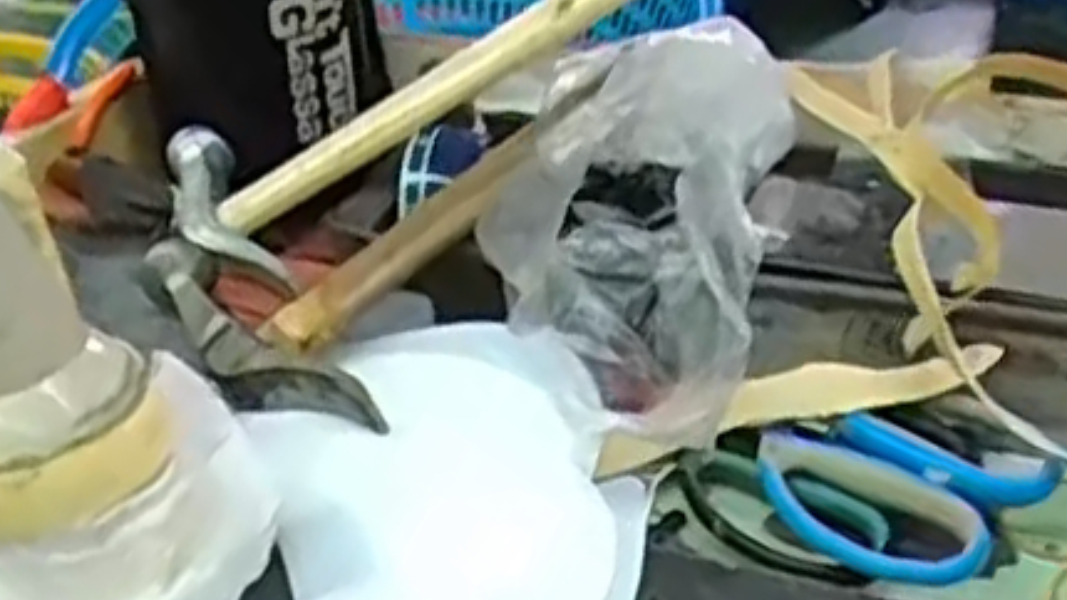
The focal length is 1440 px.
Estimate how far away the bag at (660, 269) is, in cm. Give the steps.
Edges: (679, 28), (679, 448)
Physical span ≈ 16.7 cm
Span in the image = 448 - 28 = 420 px
Depth = focal length * physical span / span in the image = 1440 * 16.7 / 420 = 57.3 cm
